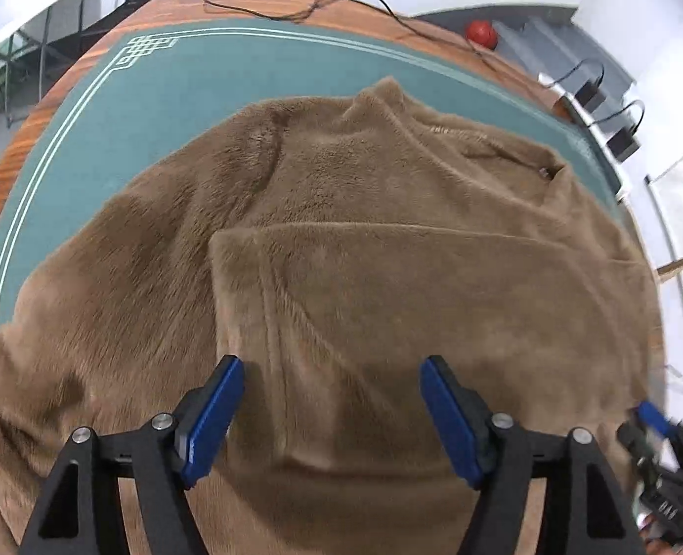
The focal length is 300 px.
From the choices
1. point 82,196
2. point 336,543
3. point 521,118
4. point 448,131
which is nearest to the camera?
point 336,543

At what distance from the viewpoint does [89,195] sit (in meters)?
0.15

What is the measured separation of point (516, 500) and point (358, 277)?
0.384 ft

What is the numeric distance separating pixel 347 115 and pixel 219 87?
123 millimetres

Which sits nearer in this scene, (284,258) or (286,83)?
(284,258)

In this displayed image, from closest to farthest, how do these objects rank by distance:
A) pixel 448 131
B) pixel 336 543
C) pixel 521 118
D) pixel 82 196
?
pixel 336 543
pixel 82 196
pixel 448 131
pixel 521 118

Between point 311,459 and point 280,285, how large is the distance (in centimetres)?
7.9

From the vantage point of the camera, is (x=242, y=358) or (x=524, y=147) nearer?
(x=242, y=358)

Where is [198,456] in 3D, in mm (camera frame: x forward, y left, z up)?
(65, 38, -48)

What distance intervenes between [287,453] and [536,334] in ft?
0.52

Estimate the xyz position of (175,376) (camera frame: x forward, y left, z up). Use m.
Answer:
(0.117, 0.074, -0.044)

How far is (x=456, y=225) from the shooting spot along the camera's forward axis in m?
0.18

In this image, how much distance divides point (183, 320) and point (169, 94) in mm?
208

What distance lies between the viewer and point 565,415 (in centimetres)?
14.6

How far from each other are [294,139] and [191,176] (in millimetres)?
70

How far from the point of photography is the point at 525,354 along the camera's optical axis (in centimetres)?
15.6

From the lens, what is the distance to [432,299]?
0.501 feet

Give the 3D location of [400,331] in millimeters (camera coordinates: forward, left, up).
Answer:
(144, -28, -26)

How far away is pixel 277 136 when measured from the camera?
0.573 feet

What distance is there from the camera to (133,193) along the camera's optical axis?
129 millimetres

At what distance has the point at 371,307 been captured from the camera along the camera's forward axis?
144 mm

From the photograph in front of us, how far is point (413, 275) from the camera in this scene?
15.4 centimetres

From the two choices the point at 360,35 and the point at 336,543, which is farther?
the point at 360,35
